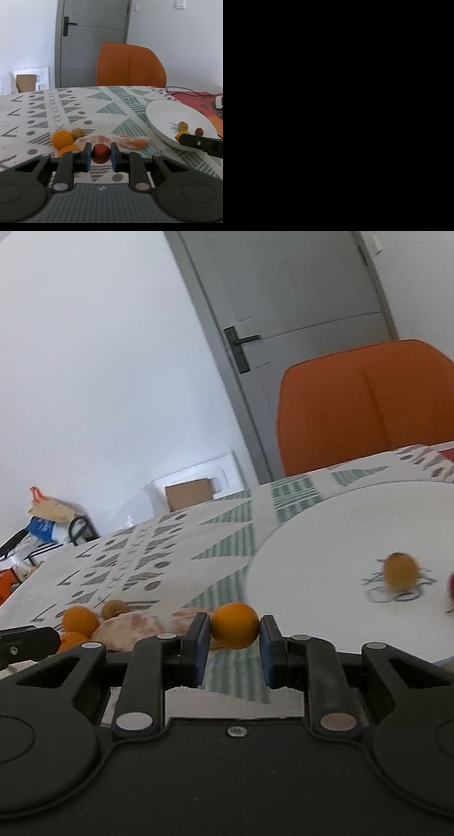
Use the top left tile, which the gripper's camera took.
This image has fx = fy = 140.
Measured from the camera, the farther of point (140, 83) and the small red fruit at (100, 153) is point (140, 83).
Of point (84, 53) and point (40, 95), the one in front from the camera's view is point (40, 95).
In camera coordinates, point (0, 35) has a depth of 996 millimetres.
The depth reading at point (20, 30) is 1086 millimetres.
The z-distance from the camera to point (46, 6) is 1071 millimetres.
